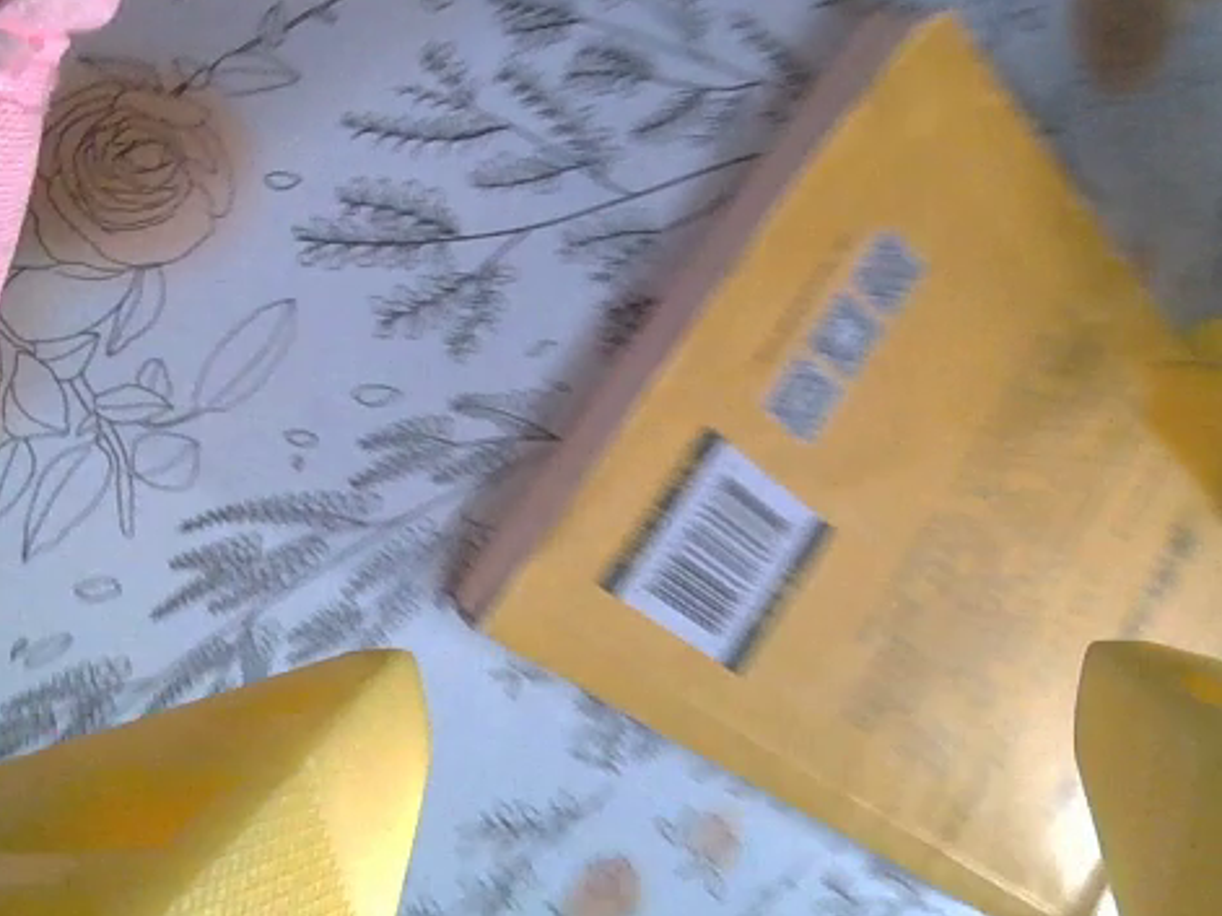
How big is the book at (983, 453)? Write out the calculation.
Real size ≈ 14.2 cm
Edges: (750, 779), (1122, 260)
Size in the image = √((1122 − 750)² + (779 − 260)²) = 639 px
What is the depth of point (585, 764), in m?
0.196
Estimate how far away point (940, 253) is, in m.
0.207
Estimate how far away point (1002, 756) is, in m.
0.242
